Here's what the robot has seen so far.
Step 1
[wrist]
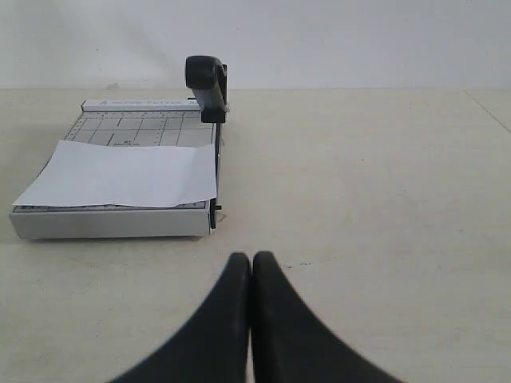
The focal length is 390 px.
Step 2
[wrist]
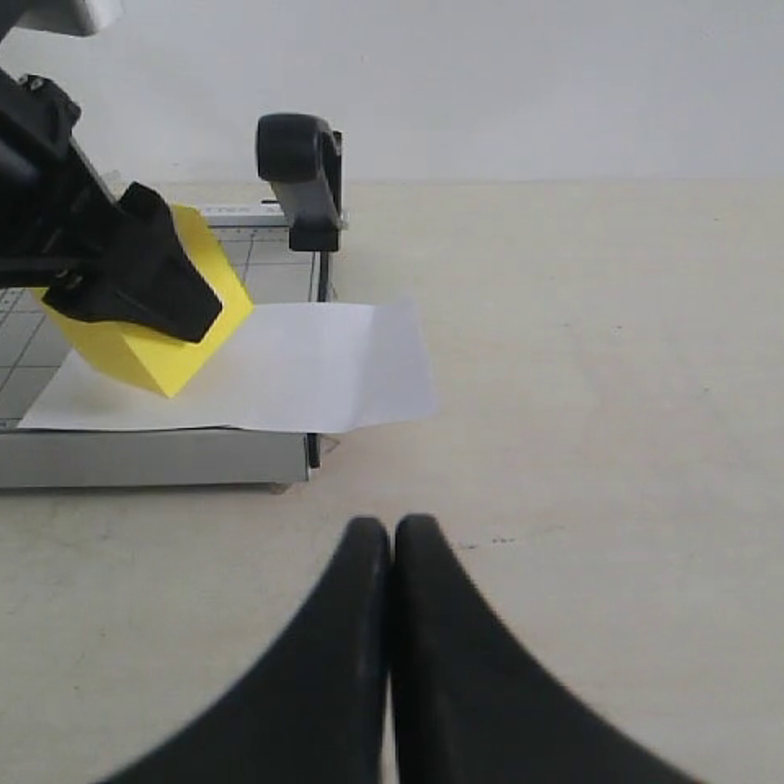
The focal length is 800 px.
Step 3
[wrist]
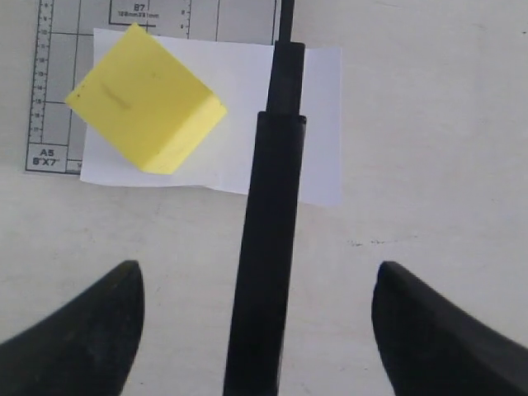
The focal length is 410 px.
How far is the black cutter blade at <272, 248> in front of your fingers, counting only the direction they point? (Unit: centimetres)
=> 2.4 cm.
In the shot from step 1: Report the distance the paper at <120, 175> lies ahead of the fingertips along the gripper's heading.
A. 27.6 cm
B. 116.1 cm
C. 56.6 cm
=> A
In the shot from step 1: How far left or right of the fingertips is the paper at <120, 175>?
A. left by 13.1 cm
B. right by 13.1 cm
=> A
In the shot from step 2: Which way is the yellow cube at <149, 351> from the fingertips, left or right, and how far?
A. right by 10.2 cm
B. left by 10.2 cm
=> B
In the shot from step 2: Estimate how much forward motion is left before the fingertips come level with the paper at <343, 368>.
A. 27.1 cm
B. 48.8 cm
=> A
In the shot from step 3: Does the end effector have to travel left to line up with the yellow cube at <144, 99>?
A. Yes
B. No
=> A
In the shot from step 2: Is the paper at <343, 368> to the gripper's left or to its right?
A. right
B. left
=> B
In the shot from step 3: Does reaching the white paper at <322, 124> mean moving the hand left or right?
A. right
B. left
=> A
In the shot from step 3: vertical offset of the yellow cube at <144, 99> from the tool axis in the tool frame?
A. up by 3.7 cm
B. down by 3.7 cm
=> A
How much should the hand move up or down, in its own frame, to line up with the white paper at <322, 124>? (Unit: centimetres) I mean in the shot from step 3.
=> Up by 1.3 cm.
